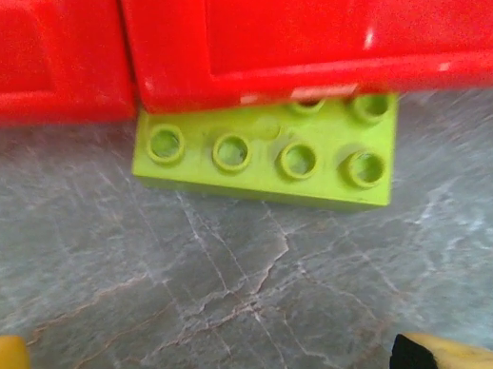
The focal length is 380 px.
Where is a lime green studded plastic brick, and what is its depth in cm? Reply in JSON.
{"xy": [320, 153], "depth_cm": 9.0}
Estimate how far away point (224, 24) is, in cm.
7.0
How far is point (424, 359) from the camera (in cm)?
7.8
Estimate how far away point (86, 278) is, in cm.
10.8
